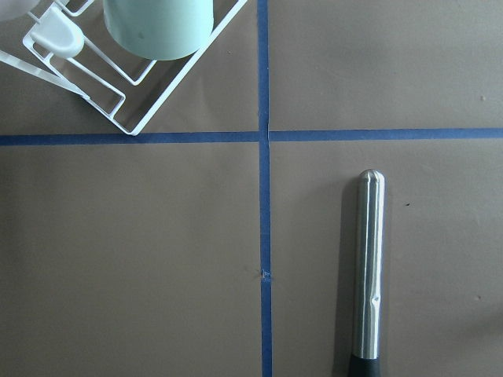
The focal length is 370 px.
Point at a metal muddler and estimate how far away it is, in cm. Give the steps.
Location: (364, 364)
Edges: (355, 273), (381, 273)
Span in pixels = 381 − 355 = 26 px
True span ≈ 2.3 cm
Distance from the camera = focal length × true span ÷ span in pixels = 370 × 2.3 ÷ 26 = 32.7 cm
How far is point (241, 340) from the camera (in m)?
0.35
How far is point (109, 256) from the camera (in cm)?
34.7
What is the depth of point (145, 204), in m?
0.34
